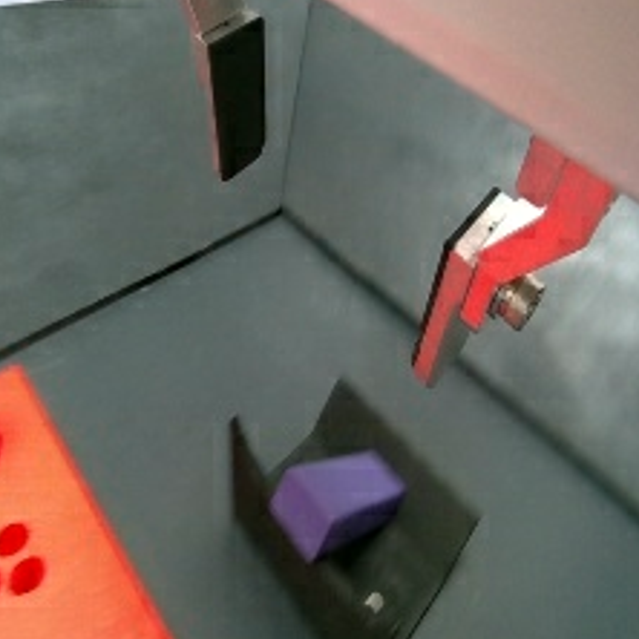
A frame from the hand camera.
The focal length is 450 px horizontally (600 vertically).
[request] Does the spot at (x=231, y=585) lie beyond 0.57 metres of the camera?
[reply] no
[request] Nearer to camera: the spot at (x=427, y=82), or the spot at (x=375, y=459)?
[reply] the spot at (x=375, y=459)
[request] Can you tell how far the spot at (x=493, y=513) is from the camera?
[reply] about 0.329 metres
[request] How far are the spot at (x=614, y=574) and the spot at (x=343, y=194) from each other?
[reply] about 0.344 metres
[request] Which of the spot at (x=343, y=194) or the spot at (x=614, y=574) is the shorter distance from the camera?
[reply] the spot at (x=614, y=574)
